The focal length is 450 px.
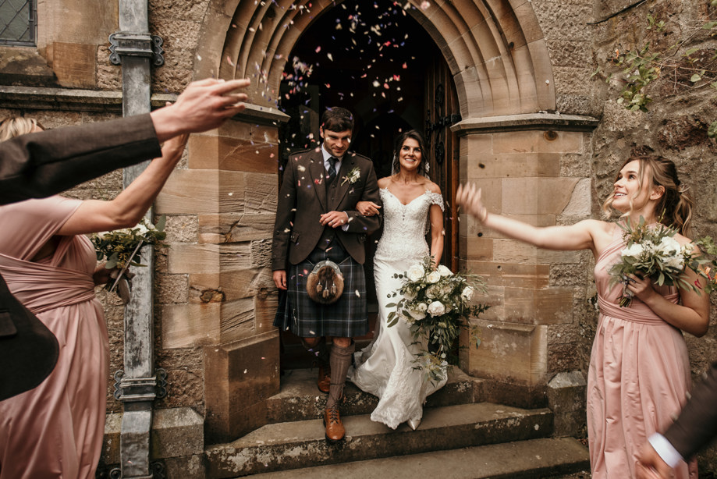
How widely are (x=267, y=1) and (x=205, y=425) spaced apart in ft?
10.1

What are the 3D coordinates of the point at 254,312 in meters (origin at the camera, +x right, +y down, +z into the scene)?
(-0.79, 0.56, 3.40)

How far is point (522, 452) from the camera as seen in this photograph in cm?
340

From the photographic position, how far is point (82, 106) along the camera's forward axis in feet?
9.57

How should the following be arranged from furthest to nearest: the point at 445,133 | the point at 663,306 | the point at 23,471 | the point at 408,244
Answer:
the point at 445,133, the point at 408,244, the point at 663,306, the point at 23,471

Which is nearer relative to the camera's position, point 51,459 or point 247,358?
point 51,459

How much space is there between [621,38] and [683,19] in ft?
1.78

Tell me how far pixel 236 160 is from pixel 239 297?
1.01 meters

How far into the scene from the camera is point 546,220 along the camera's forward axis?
12.0 feet

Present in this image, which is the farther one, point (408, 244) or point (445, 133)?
point (445, 133)

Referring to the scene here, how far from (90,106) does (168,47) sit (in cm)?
65

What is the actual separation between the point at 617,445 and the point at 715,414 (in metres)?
1.35

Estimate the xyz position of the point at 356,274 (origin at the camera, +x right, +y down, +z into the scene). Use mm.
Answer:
(-18, 263, 3383)

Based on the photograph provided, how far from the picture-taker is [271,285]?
347 cm

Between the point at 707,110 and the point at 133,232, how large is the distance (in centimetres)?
343

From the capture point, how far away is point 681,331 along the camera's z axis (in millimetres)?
2342

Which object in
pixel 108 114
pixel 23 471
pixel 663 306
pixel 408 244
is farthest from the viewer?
pixel 408 244

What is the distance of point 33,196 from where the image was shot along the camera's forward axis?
94 centimetres

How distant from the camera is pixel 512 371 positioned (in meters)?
3.72

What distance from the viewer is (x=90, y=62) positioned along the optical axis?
293 cm

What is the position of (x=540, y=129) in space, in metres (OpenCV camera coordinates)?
(1.47, -0.89, 3.61)

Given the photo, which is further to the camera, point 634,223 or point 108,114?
point 108,114

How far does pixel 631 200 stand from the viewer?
7.47 ft
